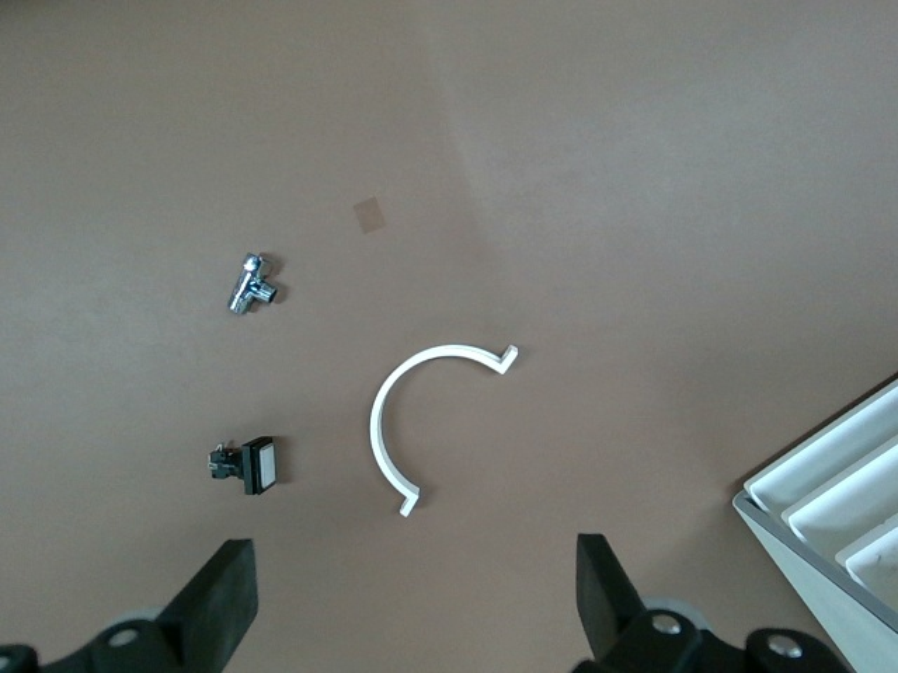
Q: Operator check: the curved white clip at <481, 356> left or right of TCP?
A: right
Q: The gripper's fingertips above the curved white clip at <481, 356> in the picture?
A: no
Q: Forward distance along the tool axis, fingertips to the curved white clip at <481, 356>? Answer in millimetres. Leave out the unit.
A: 362
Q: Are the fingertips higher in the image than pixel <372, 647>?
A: yes
